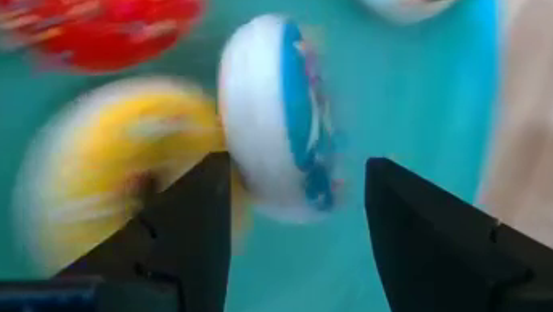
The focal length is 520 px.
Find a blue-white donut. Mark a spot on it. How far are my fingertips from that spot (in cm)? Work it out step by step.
Where the fingertips would meet: at (306, 177), depth ~ 11.0 cm
Blue-white donut: at (282, 119), depth ~ 9.2 cm
Ahead = object depth - fingertip depth = 9.2 - 11.0 = -1.8 cm
Right of the fingertips ~ -0.6 cm
Down from the fingertips ~ -1.3 cm
Total distance = sqrt(ahead**2 + right**2 + down**2) = sqrt((-1.8)**2 + (-0.6)**2 + (-1.3)**2) = 2.3 cm
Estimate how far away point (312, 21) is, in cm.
14.2
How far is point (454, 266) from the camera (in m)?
0.071
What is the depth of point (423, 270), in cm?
8.0
